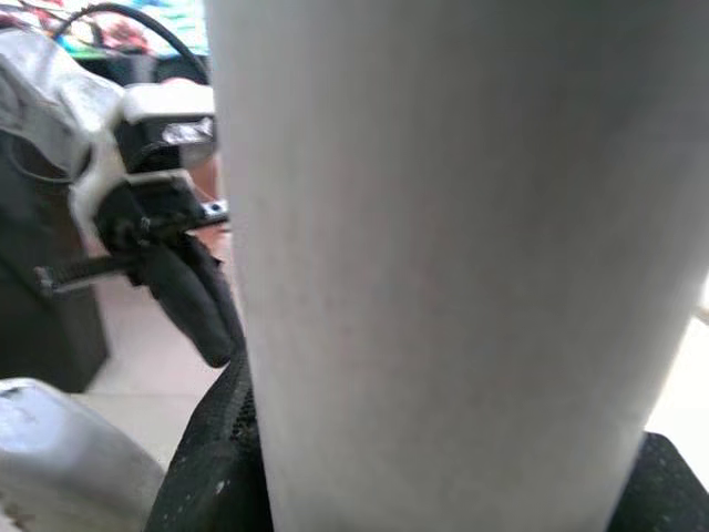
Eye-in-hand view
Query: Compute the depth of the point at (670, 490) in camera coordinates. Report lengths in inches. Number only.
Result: 2.5
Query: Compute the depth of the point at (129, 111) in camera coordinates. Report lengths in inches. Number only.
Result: 7.6
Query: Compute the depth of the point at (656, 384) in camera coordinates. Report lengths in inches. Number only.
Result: 2.5
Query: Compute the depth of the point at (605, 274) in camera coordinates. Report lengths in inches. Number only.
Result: 2.1
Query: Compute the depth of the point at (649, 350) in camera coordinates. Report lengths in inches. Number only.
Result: 2.3
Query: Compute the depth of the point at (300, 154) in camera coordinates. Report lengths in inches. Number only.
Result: 2.1
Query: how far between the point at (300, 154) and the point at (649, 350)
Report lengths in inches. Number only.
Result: 2.0
